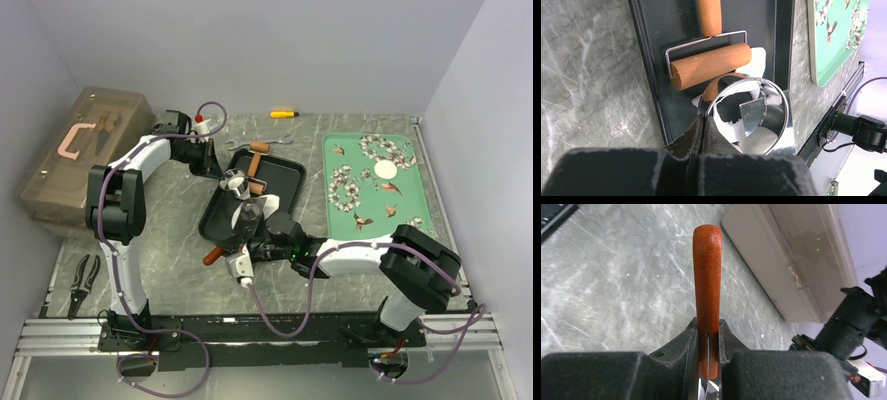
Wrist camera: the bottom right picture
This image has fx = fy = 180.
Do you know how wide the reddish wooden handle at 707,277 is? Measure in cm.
1.4

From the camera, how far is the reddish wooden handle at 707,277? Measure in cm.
9.5

